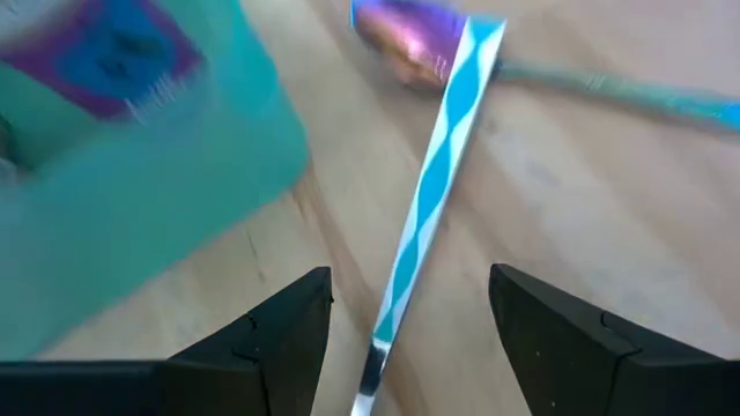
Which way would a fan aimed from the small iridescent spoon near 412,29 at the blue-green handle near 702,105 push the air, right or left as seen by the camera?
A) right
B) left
A) right

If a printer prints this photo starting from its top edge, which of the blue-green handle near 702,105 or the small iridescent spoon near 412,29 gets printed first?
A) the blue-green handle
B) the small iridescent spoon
B) the small iridescent spoon

